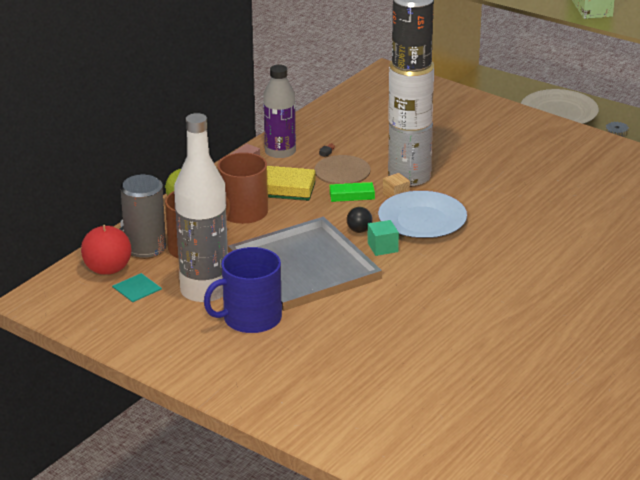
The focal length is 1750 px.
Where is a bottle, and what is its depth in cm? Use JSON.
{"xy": [279, 114], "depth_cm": 302.4}
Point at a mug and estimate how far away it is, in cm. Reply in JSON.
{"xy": [249, 290], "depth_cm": 258.7}
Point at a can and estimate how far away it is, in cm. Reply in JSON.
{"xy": [410, 154], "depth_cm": 294.7}
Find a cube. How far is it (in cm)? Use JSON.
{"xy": [383, 237], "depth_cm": 278.9}
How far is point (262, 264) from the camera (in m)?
2.661
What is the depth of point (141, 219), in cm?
275.7
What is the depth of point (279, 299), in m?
2.630
